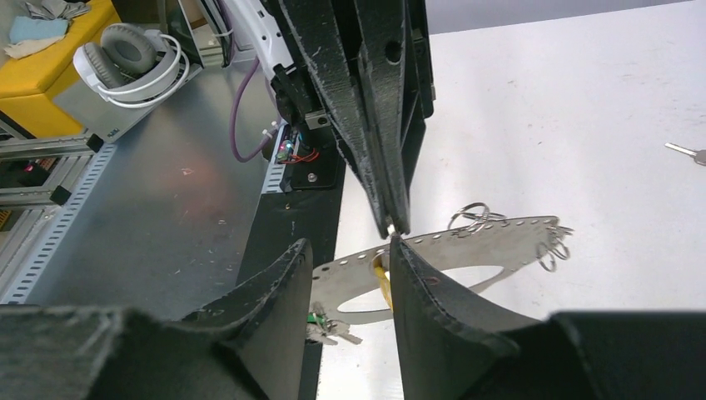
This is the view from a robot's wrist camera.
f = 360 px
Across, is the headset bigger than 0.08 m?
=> yep
